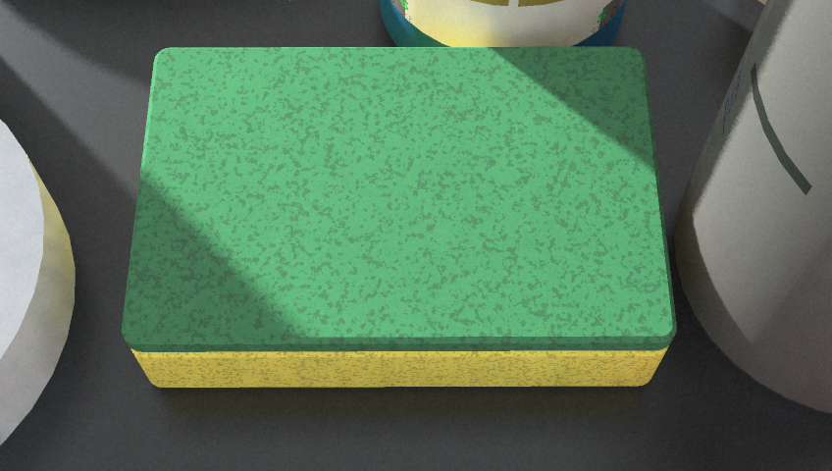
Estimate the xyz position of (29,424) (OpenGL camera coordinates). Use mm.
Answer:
(-80, -39, -237)

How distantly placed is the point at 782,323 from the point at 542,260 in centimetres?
4.7

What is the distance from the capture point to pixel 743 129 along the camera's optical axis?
0.652ft

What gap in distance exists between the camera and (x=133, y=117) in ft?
0.89

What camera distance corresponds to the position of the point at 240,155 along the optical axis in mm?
235

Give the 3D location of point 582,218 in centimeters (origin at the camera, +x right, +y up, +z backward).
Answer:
(3.3, 0.3, -22.8)

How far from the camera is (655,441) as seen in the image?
0.24m

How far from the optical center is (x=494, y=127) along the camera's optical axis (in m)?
0.24

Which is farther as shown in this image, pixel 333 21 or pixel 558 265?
pixel 333 21

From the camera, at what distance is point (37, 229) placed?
0.757 feet

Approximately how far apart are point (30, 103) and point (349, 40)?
0.257 ft

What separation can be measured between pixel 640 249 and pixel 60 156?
136 mm

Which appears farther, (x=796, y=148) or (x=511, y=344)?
(x=511, y=344)

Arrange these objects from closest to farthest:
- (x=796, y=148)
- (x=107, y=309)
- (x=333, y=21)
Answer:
(x=796, y=148) < (x=107, y=309) < (x=333, y=21)

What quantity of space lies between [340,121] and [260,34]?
0.184 ft

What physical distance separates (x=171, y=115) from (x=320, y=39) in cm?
5.6

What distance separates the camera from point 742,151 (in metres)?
0.20

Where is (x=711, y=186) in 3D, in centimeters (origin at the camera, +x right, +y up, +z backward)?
(5.7, 0.9, -21.9)

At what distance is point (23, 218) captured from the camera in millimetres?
232

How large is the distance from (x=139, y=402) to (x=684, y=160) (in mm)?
135

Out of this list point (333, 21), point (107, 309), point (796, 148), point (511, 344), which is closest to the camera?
point (796, 148)

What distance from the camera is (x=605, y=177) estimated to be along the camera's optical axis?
0.763 ft
